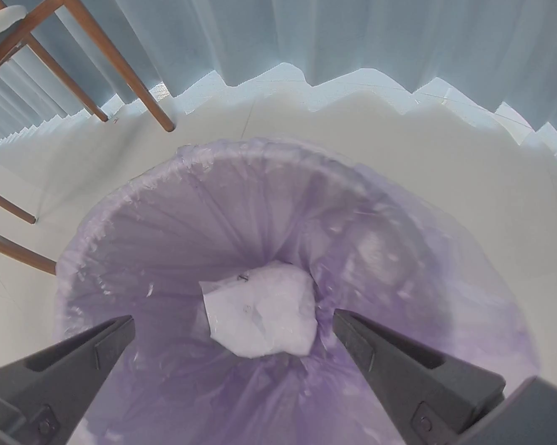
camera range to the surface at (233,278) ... 22.7 centimeters
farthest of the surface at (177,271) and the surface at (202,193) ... the surface at (177,271)
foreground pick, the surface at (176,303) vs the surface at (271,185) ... the surface at (271,185)
